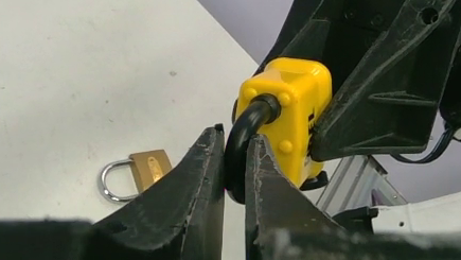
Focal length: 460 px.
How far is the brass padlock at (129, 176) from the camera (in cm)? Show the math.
Actual span ≈ 9.4 cm
Edge pixels: (101, 189), (168, 161)
Apparent span = √((168 − 101)² + (189 − 161)²) = 73 px
Distance from the camera = focal length × actual span / apparent span = 460 × 9.4 / 73 = 59.2 cm
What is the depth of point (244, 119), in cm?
14.6
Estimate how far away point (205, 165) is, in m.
0.110
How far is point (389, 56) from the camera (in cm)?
18.7
